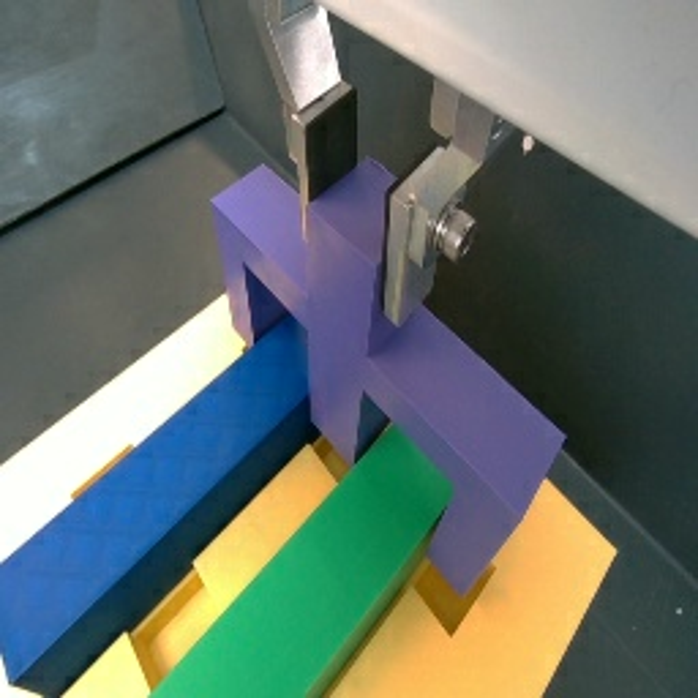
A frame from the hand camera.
further back: the point at [331, 197] or the point at [230, 85] ... point at [230, 85]
distance camera to the green bar located at [317, 587] (cm) ... 16.0
the point at [312, 336] depth (cm) ... 17.6
the point at [342, 650] depth (from camera) (cm) ... 15.1
Euclidean distance the green bar located at [317, 587] to the point at [230, 85] (cm) ... 41.7
the point at [628, 246] or the point at [83, 385] farther away ... point at [83, 385]
sensor-to-point at [421, 265] distance (cm) ... 11.7
